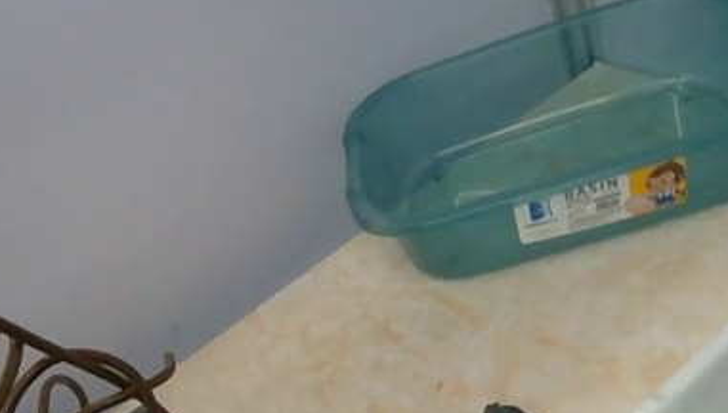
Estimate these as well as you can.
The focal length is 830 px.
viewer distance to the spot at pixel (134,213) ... 705mm
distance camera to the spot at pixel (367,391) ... 610mm
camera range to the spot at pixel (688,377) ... 428mm
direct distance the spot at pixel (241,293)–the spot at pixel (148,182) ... 147mm
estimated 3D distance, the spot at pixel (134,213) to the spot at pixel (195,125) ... 91mm
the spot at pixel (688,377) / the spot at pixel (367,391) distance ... 252mm
